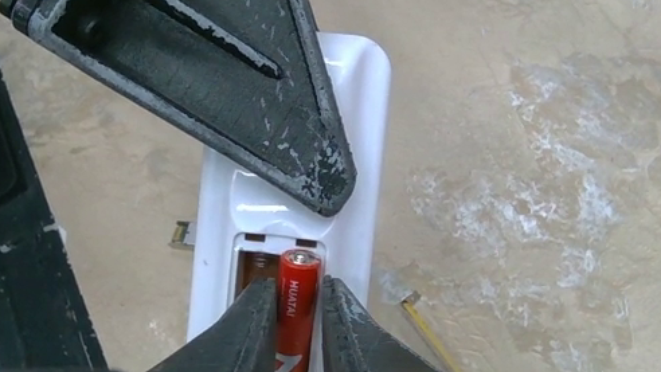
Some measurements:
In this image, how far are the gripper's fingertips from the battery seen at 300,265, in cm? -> 0.9 cm.
